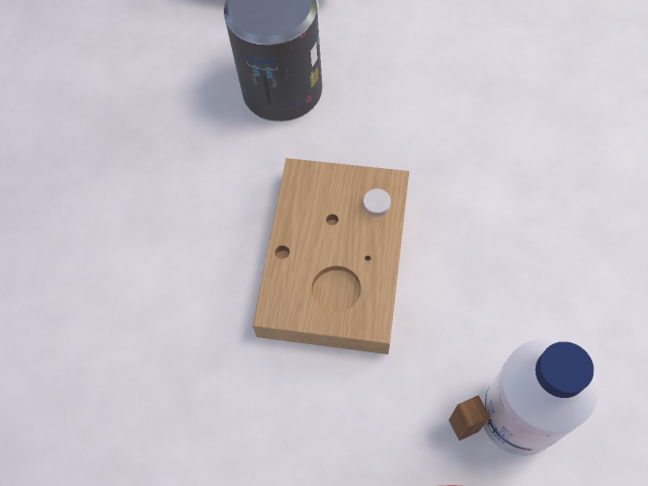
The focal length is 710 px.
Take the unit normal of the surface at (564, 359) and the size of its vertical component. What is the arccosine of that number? 0 deg
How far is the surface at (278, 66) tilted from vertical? 0 deg
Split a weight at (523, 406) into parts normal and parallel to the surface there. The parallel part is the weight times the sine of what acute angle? 57 deg
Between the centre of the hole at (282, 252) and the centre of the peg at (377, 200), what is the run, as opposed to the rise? 3 in
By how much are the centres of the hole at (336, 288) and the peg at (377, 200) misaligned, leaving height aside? 3 in
